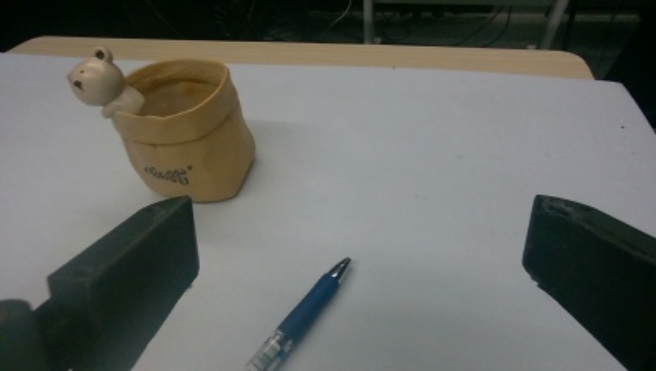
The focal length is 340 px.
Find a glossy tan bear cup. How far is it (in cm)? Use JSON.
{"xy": [187, 136], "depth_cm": 19.5}
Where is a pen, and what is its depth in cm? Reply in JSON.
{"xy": [294, 325], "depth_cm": 16.6}
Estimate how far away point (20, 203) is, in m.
0.258
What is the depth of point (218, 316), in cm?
18.2
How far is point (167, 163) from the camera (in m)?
0.206
